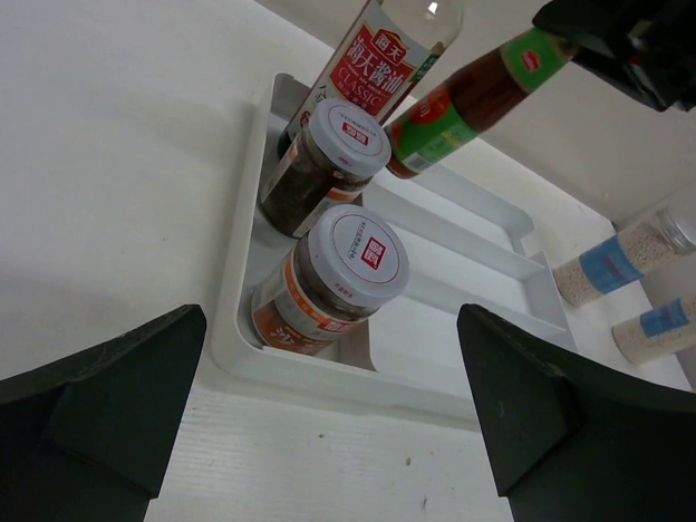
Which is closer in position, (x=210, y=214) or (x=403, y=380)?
(x=403, y=380)

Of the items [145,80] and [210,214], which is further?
[145,80]

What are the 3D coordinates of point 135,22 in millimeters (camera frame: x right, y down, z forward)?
(-186, -208, 377)

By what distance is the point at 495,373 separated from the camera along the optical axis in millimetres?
113

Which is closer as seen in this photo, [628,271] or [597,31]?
[597,31]

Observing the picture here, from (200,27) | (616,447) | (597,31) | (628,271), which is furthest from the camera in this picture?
(628,271)

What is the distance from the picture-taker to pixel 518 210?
1.750ft

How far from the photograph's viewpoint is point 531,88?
1.036 ft

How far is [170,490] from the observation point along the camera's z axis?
8.45 inches

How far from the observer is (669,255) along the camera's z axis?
479 millimetres

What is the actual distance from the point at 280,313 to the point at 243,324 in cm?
4.0

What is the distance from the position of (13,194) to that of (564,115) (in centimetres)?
71.0

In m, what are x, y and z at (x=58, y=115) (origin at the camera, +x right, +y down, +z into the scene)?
(-0.195, -0.098, 0.288)

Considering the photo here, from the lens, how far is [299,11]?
55.9cm

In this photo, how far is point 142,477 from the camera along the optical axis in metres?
0.105

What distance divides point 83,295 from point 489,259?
1.277ft

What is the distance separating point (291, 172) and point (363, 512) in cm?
22.7

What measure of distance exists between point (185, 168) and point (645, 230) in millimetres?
488

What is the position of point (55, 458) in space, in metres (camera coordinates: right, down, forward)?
(-0.051, 0.035, 0.074)

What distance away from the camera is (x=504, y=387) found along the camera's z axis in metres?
0.106

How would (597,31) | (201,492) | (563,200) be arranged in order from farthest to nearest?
1. (563,200)
2. (597,31)
3. (201,492)

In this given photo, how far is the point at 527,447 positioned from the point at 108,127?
327 mm

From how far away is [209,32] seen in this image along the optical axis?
16.91 inches
